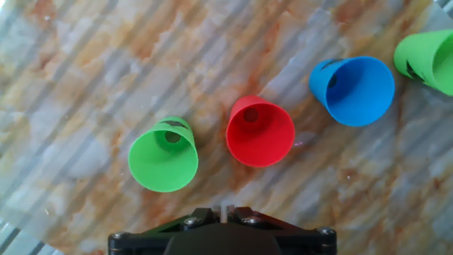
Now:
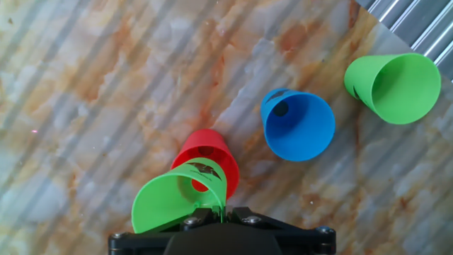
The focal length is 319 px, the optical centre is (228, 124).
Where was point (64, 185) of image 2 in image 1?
[107, 143]
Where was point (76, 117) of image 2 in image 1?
[127, 74]
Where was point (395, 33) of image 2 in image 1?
[447, 14]
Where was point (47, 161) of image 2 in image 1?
[93, 116]
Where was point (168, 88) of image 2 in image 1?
[221, 51]
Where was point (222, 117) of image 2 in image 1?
[270, 85]
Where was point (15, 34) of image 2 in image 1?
out of view
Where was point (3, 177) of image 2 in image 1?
[48, 130]
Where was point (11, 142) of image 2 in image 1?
[60, 95]
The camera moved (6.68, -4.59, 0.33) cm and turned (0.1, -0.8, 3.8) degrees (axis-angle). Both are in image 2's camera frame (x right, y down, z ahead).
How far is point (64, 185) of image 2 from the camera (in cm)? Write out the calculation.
In image 1: (107, 143)
Lens distortion: small
Without the rotation = (107, 143) rotated by (-0.1, 0.8, -3.8) degrees = (114, 151)
Shift in x = 114 − 64 = 50 px
Pixels from centre = 114 − 228 = -114 px
Depth = (focal length × move right − pixels from centre × move ahead) ÷ shift = (319 × 6.68 − (-114) × 0.33) ÷ 50 = (2130.92 − (-37.62)) ÷ 50 = 2168.54 ÷ 50 = 43.4 cm
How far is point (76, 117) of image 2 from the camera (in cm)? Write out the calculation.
In image 1: (127, 74)
Lens distortion: small
Without the rotation = (127, 74) rotated by (-0.1, 0.8, -3.8) degrees = (129, 81)
Shift in x = 129 − 76 = 53 px
Pixels from centre = 129 − 228 = -99 px
Depth = (focal length × move right − pixels from centre × move ahead) ÷ shift = (319 × 6.68 − (-99) × 0.33) ÷ 53 = (2130.92 − (-32.67)) ÷ 53 = 2163.59 ÷ 53 = 40.8 cm
